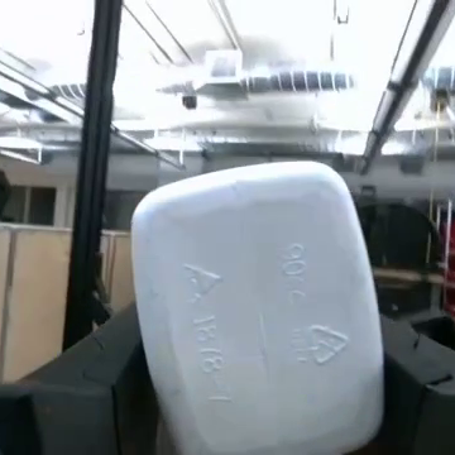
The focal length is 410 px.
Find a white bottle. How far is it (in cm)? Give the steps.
Position in the image: (259, 310)
Endpoints: (141, 327), (376, 300)
Span in the image = √((376 − 141)² + (327 − 300)²) = 237 px
Real span ≈ 4.1 cm
Distance from the camera = focal length × real span ÷ span in the image = 410 × 4.1 ÷ 237 = 7.1 cm
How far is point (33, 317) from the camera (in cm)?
224.6
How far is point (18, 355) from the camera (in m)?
2.17
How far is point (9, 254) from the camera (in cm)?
213.2
